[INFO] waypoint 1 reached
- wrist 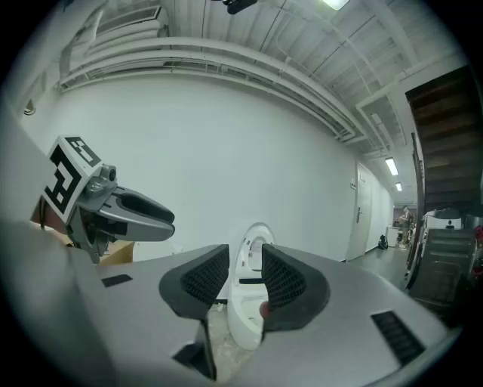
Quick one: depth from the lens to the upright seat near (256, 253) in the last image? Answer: It's about 99.1 cm away.
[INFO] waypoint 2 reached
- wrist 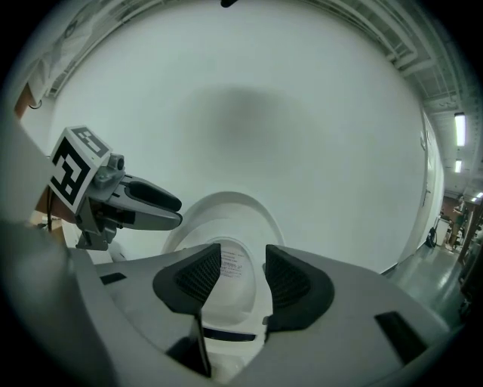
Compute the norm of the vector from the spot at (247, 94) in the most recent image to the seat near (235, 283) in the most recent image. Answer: 65.1 cm or so.
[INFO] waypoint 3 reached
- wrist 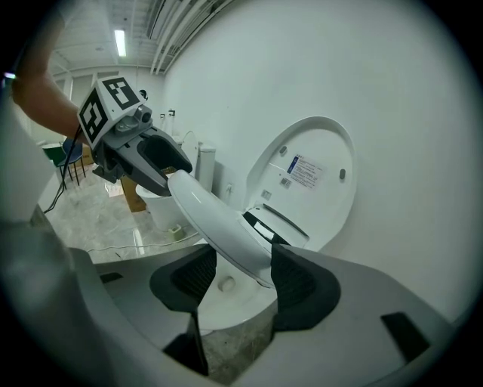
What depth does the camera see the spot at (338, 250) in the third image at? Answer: 43.3 cm.
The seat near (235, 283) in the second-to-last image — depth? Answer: Looks like 32.6 cm.
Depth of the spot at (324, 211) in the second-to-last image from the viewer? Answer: Looks like 39.1 cm.
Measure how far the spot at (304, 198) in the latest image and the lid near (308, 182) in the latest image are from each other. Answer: Approximately 6.7 cm.
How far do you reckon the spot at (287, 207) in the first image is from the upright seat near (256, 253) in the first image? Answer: Close to 60.6 cm.
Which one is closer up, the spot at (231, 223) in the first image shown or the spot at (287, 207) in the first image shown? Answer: That would be the spot at (231, 223) in the first image shown.
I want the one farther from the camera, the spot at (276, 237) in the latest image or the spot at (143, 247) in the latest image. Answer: Probably the spot at (143, 247) in the latest image.
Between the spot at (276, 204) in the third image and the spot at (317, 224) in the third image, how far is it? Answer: roughly 19.9 cm
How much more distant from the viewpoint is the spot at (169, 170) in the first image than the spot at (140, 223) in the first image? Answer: by 83.3 cm
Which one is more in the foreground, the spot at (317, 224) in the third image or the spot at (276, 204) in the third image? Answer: The spot at (317, 224) in the third image is closer.
